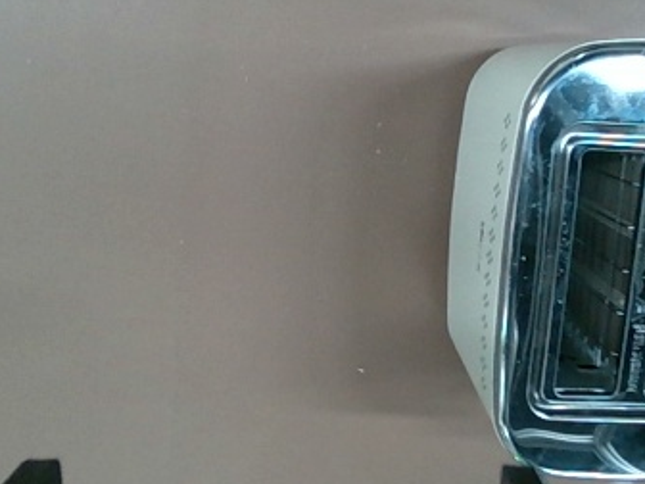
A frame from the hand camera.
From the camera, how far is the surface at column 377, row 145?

Around 0.558 m.

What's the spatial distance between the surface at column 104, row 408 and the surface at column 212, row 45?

About 0.300 m, straight-line.

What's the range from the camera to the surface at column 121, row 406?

The camera is 0.606 m from the surface at column 121, row 406.

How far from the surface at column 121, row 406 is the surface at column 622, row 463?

Looks like 0.379 m.

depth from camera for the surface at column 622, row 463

It's roughly 0.426 m from the lens.

